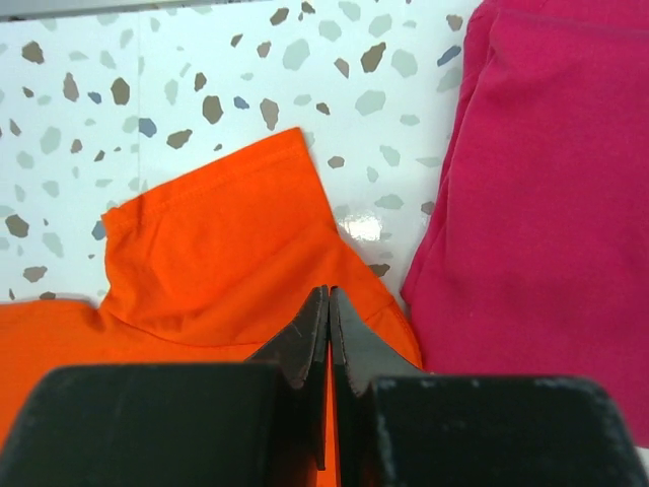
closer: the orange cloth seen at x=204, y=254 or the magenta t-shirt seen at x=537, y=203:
the magenta t-shirt
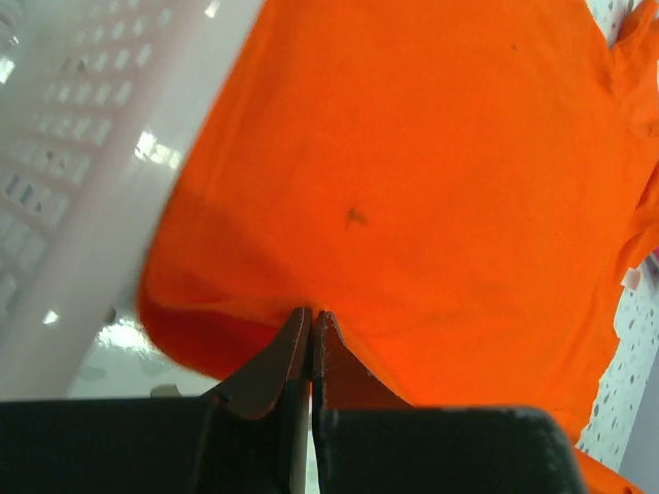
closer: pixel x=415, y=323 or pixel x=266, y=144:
pixel x=266, y=144
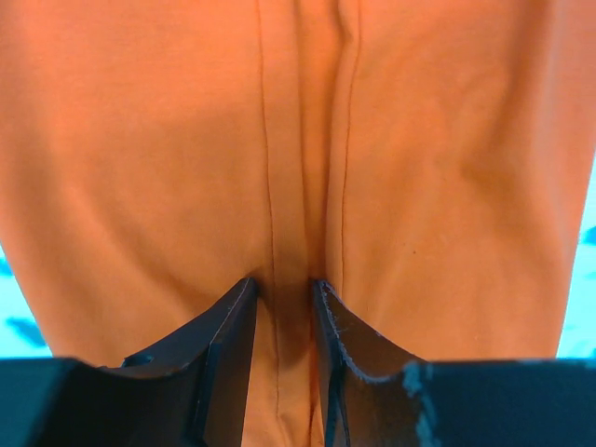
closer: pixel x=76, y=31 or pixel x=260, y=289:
pixel x=76, y=31
